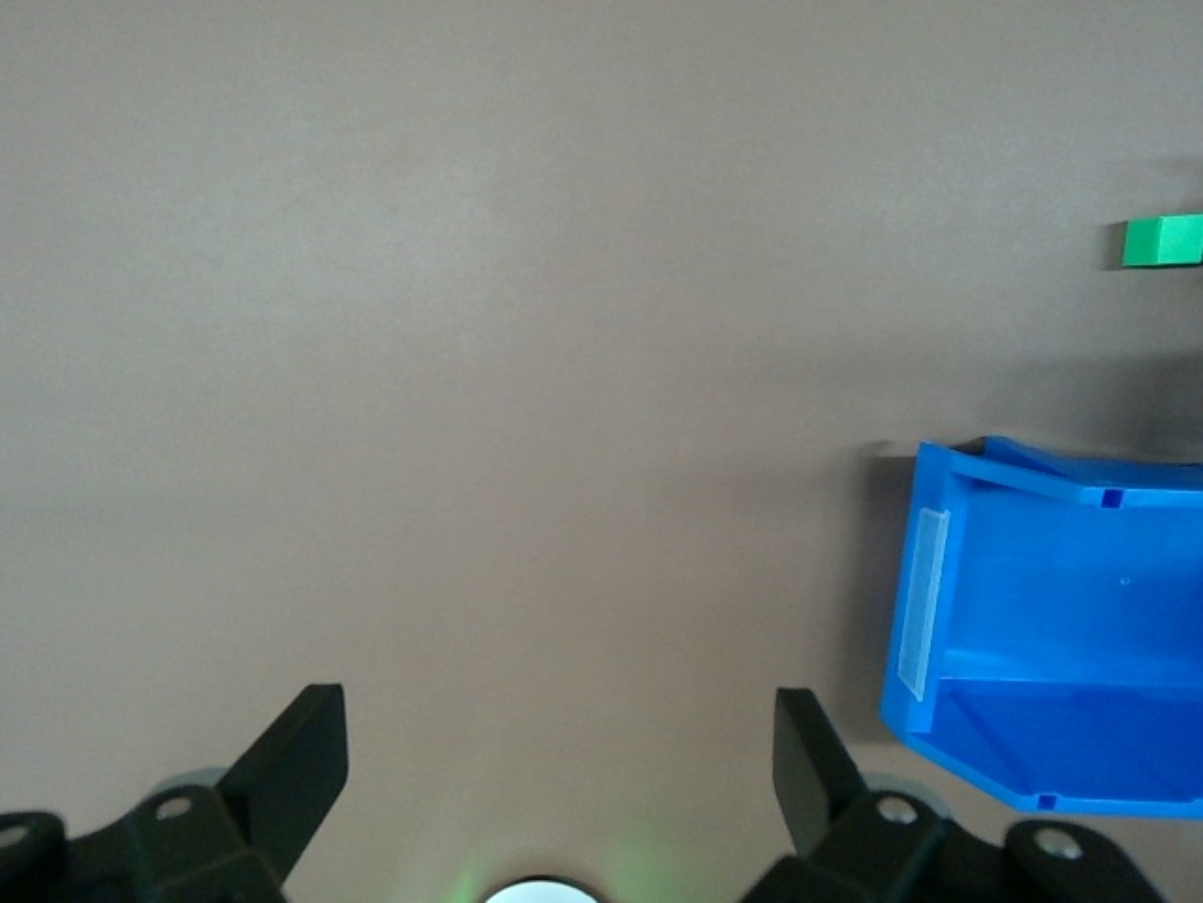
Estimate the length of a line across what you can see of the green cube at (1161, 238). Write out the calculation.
Physical size ≈ 3.5 cm
Endpoints: (1160, 217), (1163, 266)
Apparent size = √((1163 − 1160)² + (266 − 217)²) = 49 px
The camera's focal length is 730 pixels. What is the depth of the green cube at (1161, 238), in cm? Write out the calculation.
Distance = focal length × physical size ÷ apparent size = 730 × 3.5 ÷ 49 = 52.1 cm
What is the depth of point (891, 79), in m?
0.532
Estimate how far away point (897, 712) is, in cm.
59.6
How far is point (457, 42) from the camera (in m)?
0.535
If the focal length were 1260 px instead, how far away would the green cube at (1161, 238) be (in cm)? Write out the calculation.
Distance = focal length × physical size ÷ apparent size = 1260 × 3.5 ÷ 49 = 90.0 cm
